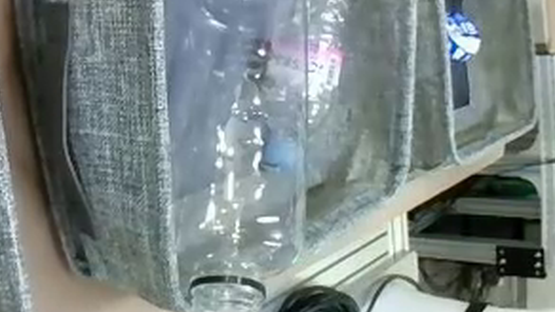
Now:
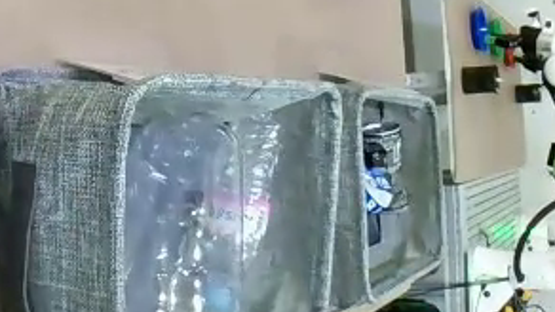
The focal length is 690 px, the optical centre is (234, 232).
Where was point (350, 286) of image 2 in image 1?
[435, 145]
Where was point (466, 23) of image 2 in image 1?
out of view
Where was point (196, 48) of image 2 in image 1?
out of view
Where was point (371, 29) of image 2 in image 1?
out of view
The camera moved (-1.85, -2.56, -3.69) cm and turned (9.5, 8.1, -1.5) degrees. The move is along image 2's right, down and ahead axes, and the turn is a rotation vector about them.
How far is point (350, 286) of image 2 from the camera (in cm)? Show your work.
Match in image 1: (435, 145)
Lens distortion: too large to triangulate
Depth by eye ≈ 69.5 cm
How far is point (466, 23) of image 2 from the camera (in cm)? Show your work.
Match in image 1: out of view, so can't triangulate
Depth by eye ≈ 194.2 cm
